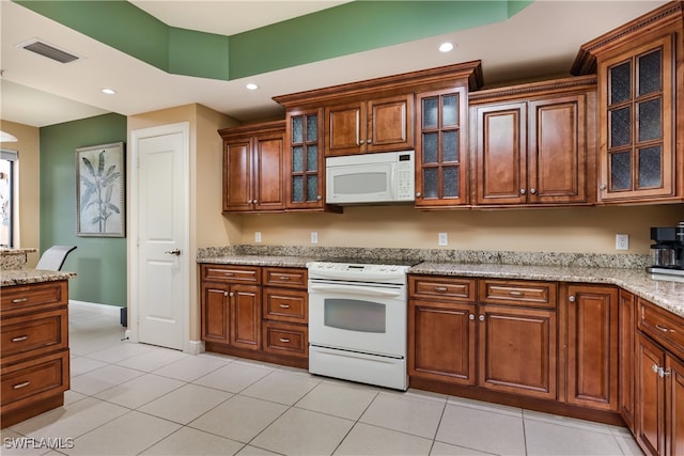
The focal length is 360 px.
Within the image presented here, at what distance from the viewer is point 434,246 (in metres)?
3.18

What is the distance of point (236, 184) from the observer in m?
3.76

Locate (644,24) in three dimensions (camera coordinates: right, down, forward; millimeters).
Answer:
(1738, -1171, 2049)

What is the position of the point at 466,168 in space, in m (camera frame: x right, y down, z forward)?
(0.95, -0.46, 2.73)

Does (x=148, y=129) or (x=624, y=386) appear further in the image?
(x=148, y=129)

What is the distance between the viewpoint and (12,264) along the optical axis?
264 centimetres

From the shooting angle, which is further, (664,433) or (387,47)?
(387,47)

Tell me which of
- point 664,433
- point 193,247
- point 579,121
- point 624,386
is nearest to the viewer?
point 664,433

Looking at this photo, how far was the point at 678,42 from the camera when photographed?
1964 mm

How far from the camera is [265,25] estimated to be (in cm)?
279

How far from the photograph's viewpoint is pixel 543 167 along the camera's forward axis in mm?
2568

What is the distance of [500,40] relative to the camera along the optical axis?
234 cm

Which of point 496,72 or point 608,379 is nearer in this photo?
point 608,379

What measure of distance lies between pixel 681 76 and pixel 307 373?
3.15 meters

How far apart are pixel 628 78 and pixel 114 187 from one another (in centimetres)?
527

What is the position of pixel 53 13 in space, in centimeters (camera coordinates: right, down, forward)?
(-170, -127, 210)

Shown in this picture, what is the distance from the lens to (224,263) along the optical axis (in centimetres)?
339

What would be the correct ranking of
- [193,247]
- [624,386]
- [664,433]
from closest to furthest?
[664,433]
[624,386]
[193,247]

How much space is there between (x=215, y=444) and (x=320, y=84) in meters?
2.72

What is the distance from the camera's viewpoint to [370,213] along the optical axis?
11.3 ft

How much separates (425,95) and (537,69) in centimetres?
87

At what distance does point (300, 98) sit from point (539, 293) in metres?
2.49

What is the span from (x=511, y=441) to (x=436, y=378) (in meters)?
0.62
